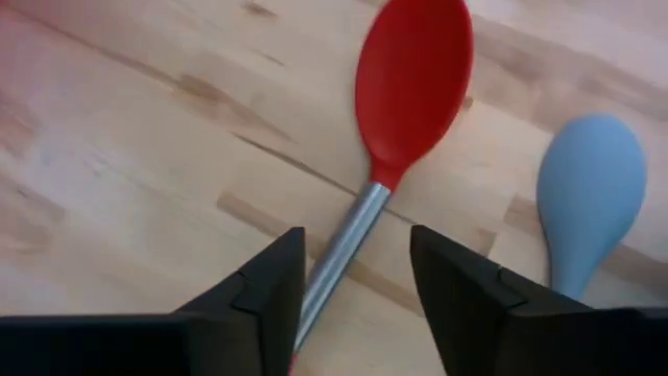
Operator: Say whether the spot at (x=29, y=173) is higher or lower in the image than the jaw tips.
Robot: Higher
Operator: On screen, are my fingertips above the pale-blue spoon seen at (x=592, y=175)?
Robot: No
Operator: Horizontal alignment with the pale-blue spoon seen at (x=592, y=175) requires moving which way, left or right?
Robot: Right
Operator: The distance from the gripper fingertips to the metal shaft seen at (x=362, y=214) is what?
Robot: 77mm
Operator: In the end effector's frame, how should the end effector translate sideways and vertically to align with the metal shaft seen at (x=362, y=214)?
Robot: 6mm right, 24mm down
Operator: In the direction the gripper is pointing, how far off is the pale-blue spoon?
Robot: 82mm
